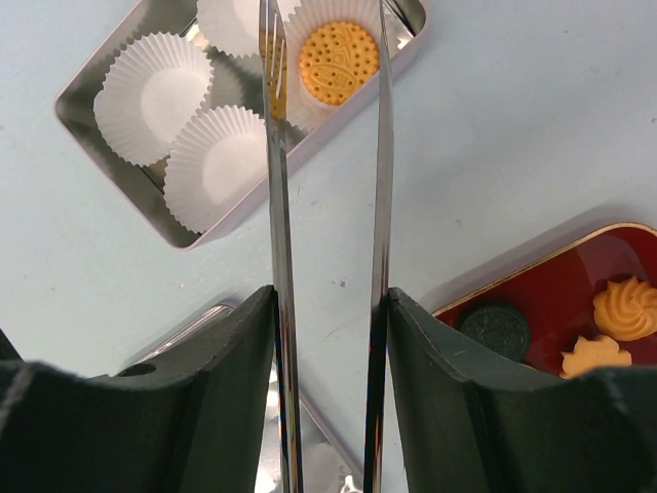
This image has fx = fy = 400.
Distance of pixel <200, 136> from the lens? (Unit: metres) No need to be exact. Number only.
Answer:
0.25
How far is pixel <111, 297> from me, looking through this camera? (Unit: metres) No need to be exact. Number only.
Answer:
0.29
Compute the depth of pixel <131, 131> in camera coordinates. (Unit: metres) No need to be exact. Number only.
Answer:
0.25
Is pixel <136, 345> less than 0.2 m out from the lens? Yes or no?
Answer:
no
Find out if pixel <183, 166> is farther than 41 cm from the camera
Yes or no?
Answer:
no
